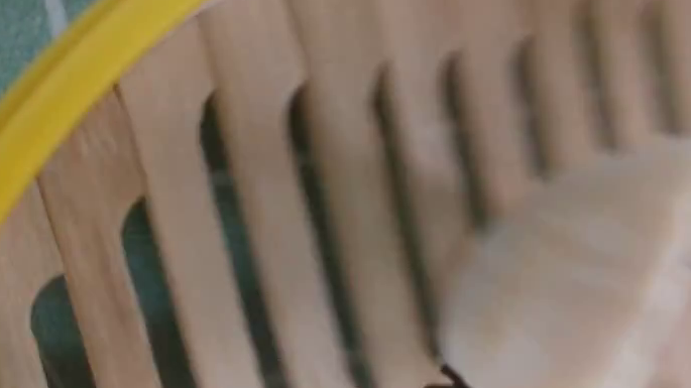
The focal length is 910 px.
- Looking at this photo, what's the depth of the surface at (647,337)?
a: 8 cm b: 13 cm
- b
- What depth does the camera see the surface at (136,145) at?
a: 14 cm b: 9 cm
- a
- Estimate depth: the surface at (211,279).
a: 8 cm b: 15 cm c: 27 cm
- b
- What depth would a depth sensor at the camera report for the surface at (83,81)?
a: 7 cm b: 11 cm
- b
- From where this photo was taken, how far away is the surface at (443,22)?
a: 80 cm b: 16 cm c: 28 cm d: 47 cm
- b
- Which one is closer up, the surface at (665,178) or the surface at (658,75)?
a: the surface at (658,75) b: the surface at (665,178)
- b
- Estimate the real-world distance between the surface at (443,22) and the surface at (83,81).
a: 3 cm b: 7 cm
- b
